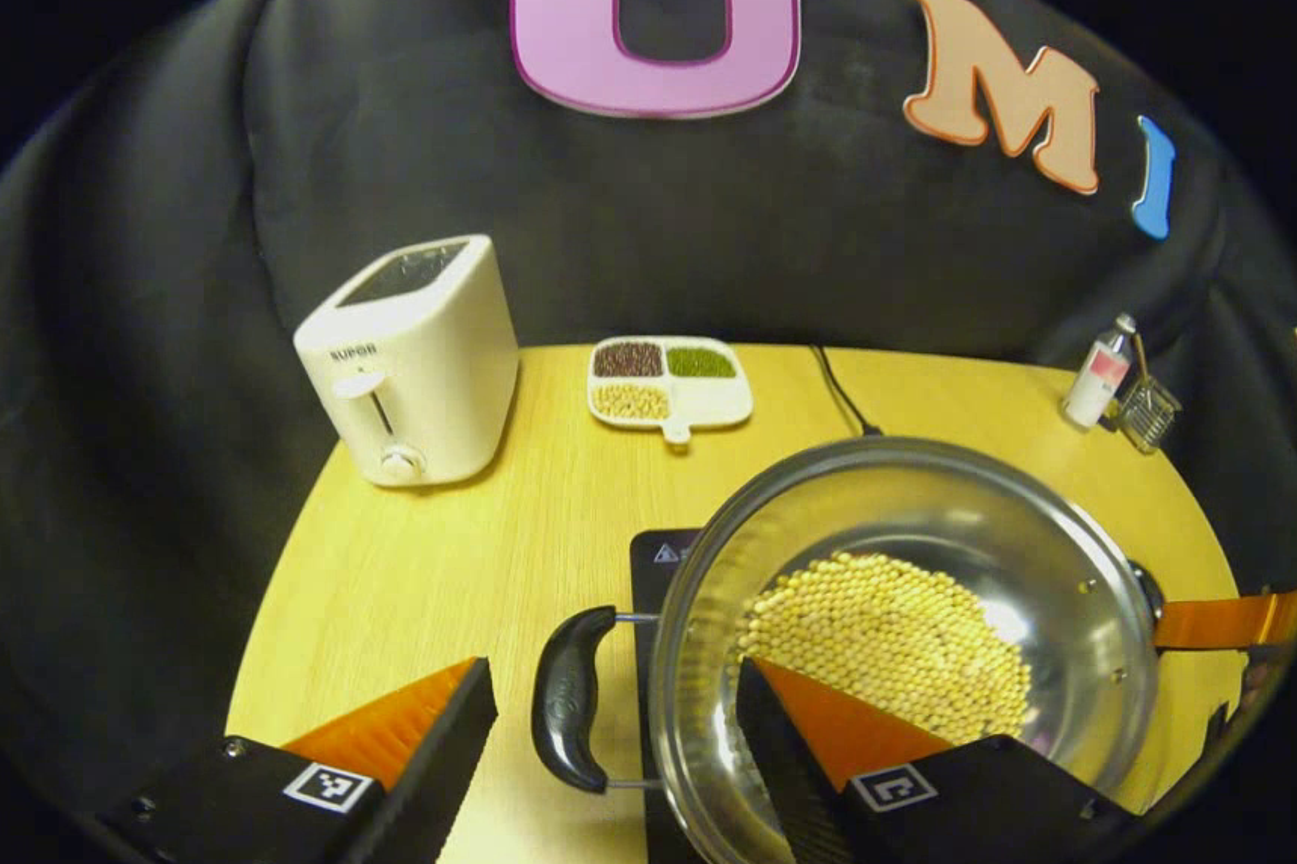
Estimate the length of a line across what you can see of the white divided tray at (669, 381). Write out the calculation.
True size ≈ 15.3 cm
Edges: (588, 391), (752, 391)
Size in pixels = 752 - 588 = 164 px
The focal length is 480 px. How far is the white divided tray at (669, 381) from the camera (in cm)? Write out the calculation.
Depth = focal length * true size / size in pixels = 480 * 15.3 / 164 = 44.8 cm
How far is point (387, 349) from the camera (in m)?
0.259
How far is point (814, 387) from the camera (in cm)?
46.8
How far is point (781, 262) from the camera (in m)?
0.439
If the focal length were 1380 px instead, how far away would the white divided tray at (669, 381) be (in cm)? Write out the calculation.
Depth = focal length * true size / size in pixels = 1380 * 15.3 / 164 = 128.7 cm
